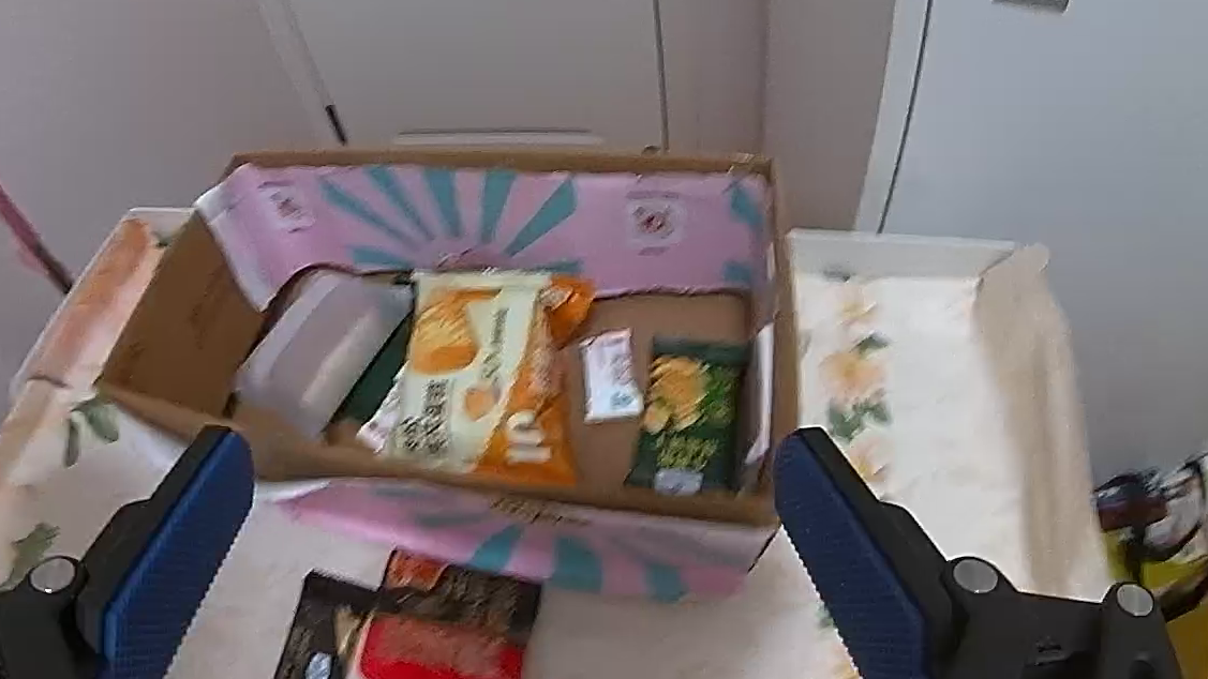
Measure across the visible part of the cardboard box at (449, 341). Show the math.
True span ≈ 19.9 cm
Edge pixels: (442, 556), (456, 151)
Span in the image = √((456 - 442)² + (556 - 151)²) = 405 px
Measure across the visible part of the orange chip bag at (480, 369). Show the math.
True span ≈ 7.5 cm
Edge pixels: (408, 361), (562, 380)
Span in the image = √((562 - 408)² + (380 - 361)²) = 155 px
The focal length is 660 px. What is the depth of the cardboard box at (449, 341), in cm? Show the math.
Distance = focal length · true span / span in the image = 660 · 19.9 / 405 = 32.4 cm
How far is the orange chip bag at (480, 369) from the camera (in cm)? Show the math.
Distance = focal length · true span / span in the image = 660 · 7.5 / 155 = 31.9 cm
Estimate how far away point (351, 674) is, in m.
0.255
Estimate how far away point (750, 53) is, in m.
1.111
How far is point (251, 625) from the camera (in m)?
0.278
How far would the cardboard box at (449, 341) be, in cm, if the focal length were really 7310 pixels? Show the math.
Distance = focal length · true span / span in the image = 7310 · 19.9 / 405 = 359.2 cm
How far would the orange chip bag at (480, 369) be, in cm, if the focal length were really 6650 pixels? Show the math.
Distance = focal length · true span / span in the image = 6650 · 7.5 / 155 = 321.8 cm
